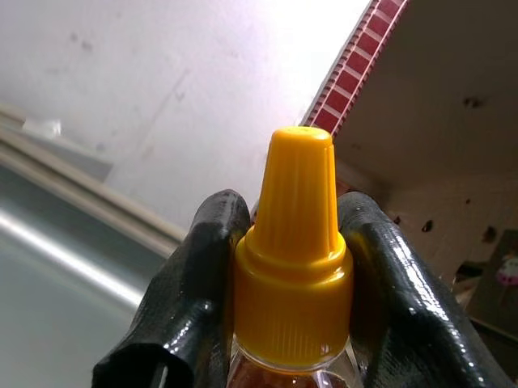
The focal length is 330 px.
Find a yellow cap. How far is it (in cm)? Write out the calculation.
Position in the image: (294, 260)
Endpoints: (293, 127), (293, 368)
Apparent size = 368 - 127 = 241 px
True size: about 5.3 cm
Distance from the camera = focal length * true size / apparent size = 330 * 5.3 / 241 = 7.3 cm
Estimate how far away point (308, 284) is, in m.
0.07
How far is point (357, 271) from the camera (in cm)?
7.3
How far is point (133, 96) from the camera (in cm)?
71.0
